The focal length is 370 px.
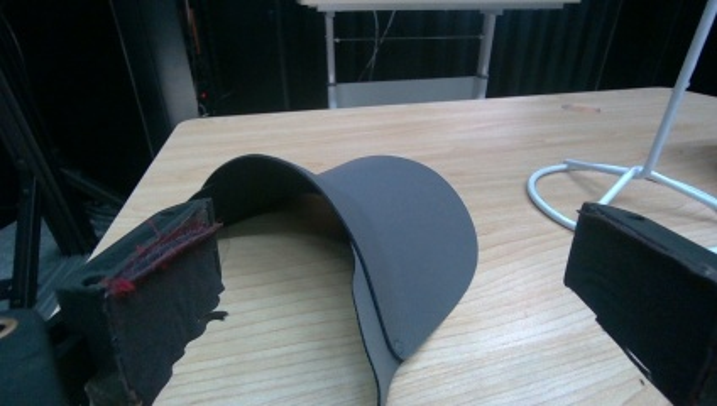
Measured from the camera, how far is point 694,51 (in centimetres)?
22.2

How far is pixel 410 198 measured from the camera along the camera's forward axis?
0.230m

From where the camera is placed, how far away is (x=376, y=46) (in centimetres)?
196.9

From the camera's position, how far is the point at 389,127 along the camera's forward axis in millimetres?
450

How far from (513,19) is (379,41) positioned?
2.749 feet

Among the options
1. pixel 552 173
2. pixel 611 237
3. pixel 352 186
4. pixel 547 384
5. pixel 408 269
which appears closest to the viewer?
pixel 611 237

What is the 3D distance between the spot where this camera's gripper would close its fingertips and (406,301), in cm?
7.2

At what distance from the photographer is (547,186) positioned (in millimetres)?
308

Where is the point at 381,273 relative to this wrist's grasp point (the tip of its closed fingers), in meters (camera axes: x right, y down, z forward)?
(0.001, 0.024, 0.054)

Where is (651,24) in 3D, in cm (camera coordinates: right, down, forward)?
(101.4, -62.0, 126.1)

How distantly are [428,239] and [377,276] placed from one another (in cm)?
5.9

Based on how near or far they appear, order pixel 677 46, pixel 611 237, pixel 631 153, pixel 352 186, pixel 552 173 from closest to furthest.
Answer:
pixel 611 237
pixel 352 186
pixel 552 173
pixel 631 153
pixel 677 46

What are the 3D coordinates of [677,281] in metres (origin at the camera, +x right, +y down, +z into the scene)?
(0.055, 0.013, 0.063)

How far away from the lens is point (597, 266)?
3.20 inches

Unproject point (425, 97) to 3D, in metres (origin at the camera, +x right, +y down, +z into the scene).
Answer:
(0.335, -0.535, 1.847)

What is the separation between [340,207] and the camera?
168mm

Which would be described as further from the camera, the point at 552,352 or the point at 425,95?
the point at 425,95

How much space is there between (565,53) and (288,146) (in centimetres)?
252.6

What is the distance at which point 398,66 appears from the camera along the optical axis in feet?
6.849

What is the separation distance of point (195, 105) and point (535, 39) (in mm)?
2000

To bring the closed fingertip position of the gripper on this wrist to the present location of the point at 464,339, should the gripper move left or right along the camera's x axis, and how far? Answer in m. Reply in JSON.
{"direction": "right", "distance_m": 0.040}

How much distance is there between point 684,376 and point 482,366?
106mm

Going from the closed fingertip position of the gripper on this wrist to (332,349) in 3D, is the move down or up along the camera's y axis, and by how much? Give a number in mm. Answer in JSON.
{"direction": "down", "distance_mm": 59}

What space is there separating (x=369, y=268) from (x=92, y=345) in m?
0.110

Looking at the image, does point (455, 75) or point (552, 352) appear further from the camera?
point (455, 75)

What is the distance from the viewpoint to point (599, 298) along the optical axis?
8.2 cm

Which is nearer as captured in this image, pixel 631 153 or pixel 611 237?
pixel 611 237
